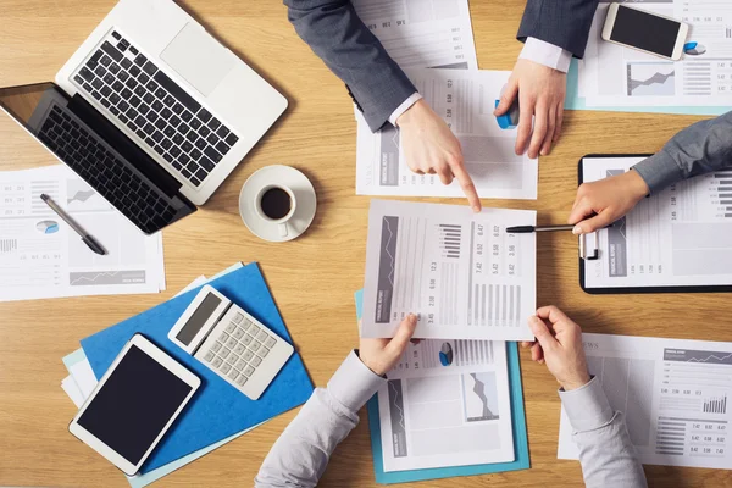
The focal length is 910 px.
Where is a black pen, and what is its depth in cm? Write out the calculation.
Location: (539, 228)
Edges: (506, 229), (611, 226)
Size in the image = √((611 - 506)² + (229 - 226)²) = 105 px
Actual size ≈ 16.6 cm
Depth = focal length · actual size / size in the image = 910 · 16.6 / 105 = 143.9 cm
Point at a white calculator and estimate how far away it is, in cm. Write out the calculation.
Location: (231, 342)
Edges: (186, 309), (276, 375)
Size in the image = √((276 - 186)² + (375 - 309)²) = 112 px
Actual size ≈ 18.1 cm
Depth = focal length · actual size / size in the image = 910 · 18.1 / 112 = 147.1 cm
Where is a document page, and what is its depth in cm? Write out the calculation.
Location: (466, 127)
Edges: (356, 156), (515, 132)
Size in the image = √((515 - 356)² + (156 - 132)²) = 161 px
Actual size ≈ 26.0 cm
Depth = focal length · actual size / size in the image = 910 · 26.0 / 161 = 147.0 cm
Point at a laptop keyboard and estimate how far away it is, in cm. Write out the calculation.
Location: (155, 109)
Edges: (93, 54), (217, 162)
Size in the image = √((217 - 93)² + (162 - 54)²) = 164 px
Actual size ≈ 26.8 cm
Depth = focal length · actual size / size in the image = 910 · 26.8 / 164 = 148.7 cm
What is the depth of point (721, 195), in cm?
145.4
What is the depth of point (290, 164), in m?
1.481
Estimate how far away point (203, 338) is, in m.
1.482
